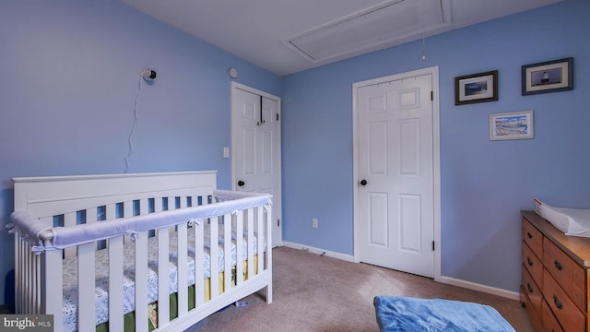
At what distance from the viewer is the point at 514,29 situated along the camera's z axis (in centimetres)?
198

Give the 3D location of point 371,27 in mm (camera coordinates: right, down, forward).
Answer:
(673, -1227, 2160)

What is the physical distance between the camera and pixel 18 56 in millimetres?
1431

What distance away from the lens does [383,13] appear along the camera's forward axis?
1956mm

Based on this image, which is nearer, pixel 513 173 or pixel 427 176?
pixel 513 173

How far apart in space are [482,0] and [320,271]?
2680 millimetres

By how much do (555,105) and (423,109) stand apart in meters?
0.90

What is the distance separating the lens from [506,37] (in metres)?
2.01

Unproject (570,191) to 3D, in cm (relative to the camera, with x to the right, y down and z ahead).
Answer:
(204, 19, 181)

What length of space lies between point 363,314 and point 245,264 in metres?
0.94

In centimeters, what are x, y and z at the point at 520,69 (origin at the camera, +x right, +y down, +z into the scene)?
(181, -77, 196)

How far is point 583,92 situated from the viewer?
177 centimetres

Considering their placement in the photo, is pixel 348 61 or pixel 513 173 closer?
pixel 513 173

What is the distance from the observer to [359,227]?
2.76m

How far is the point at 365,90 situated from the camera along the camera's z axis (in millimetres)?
2697

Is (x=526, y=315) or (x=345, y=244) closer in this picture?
(x=526, y=315)

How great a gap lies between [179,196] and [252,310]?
1098mm

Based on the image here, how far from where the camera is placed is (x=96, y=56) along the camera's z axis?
172cm

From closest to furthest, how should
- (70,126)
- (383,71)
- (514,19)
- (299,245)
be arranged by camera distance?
(70,126) → (514,19) → (383,71) → (299,245)

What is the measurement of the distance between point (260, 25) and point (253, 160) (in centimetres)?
143

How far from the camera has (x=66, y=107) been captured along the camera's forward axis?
1595 millimetres

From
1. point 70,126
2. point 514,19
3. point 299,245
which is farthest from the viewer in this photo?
point 299,245

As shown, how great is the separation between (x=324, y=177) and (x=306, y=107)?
929 millimetres
